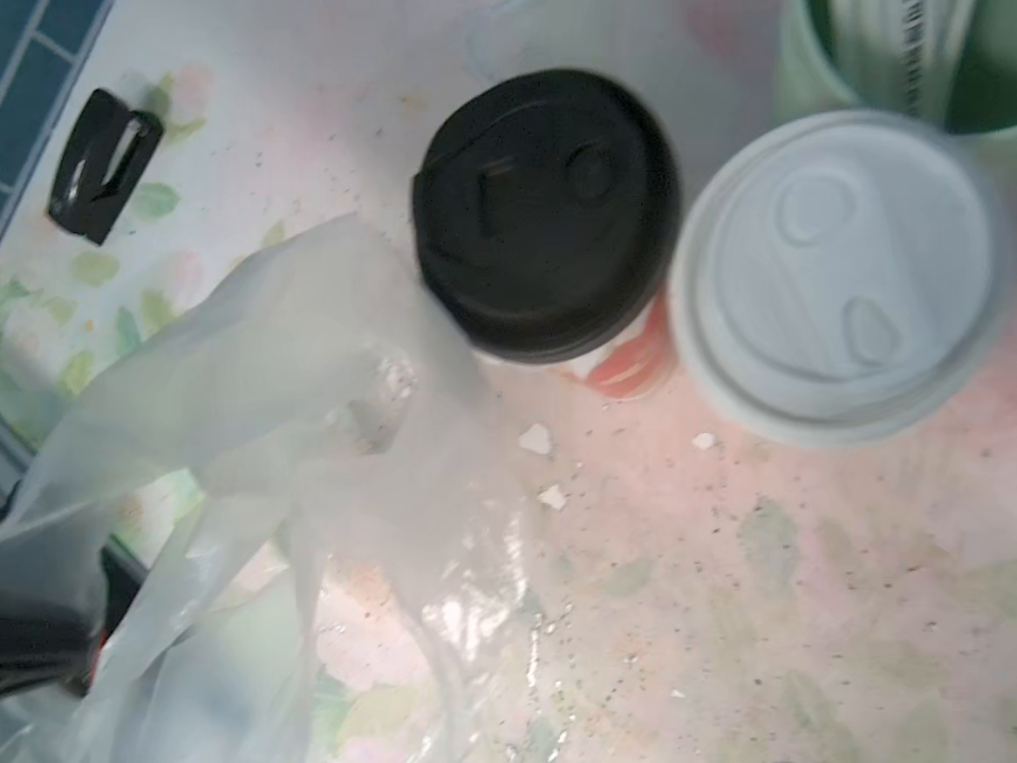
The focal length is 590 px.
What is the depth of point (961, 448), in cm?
31.0
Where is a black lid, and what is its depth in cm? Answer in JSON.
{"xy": [544, 183], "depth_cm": 18.2}
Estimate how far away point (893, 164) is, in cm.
15.8
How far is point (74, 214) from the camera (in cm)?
44.4
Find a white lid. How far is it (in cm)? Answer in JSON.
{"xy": [841, 285], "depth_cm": 16.0}
